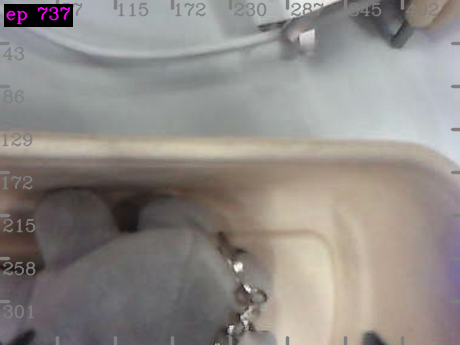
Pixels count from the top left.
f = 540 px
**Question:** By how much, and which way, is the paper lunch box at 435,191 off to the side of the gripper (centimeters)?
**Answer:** 6.1 to the right

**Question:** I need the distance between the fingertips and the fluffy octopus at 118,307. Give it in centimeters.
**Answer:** 3.0

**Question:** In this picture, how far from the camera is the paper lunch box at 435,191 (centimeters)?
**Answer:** 15.7

